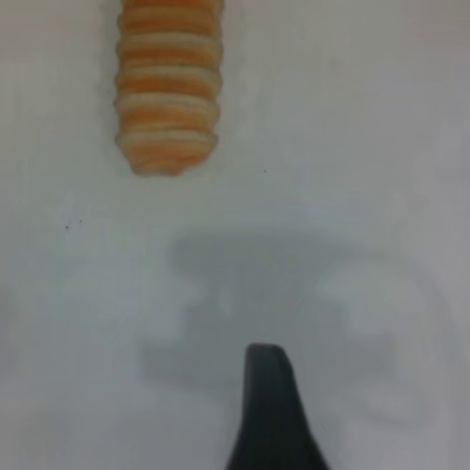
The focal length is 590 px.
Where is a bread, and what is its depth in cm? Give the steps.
Location: (170, 82)
Edges: (116, 86), (221, 88)
Size in the image = sqrt((221 - 116)^2 + (88 - 86)^2) = 105 px
Physical size ≈ 6.2 cm
Depth = focal length * physical size / size in the image = 590 * 6.2 / 105 = 34.8 cm
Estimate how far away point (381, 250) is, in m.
0.378
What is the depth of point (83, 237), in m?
0.374
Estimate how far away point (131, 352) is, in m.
0.371
